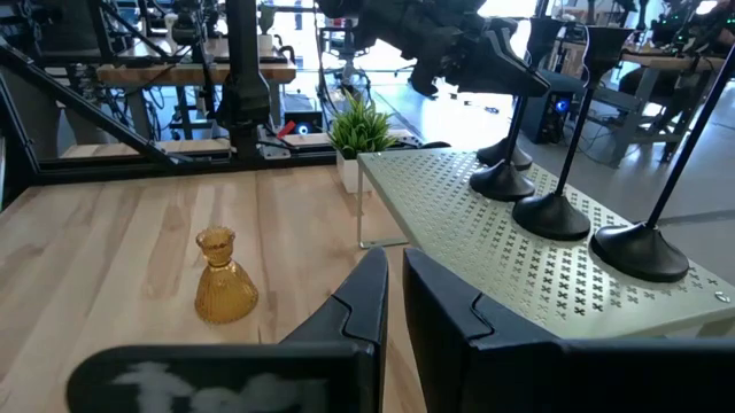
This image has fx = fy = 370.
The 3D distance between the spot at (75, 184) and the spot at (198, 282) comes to 0.39 metres.
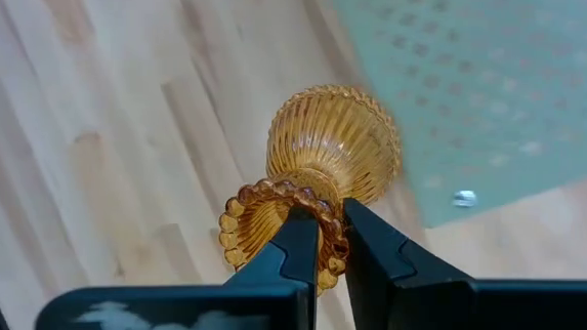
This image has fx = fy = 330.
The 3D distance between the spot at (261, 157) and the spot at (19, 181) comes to 0.30 metres.
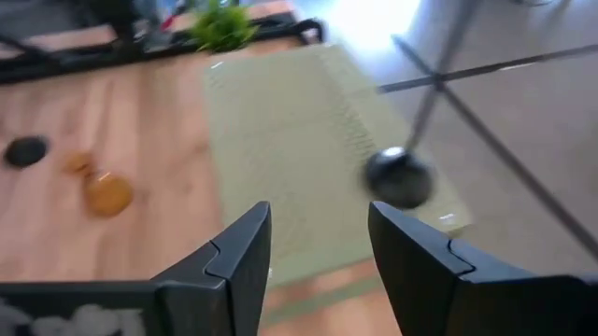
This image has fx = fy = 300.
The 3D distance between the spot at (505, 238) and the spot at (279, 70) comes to 1.37 metres.
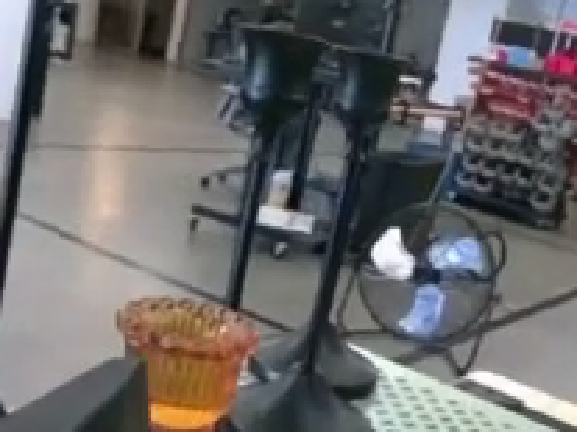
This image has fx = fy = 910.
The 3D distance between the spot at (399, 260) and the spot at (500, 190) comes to 2.03 metres.
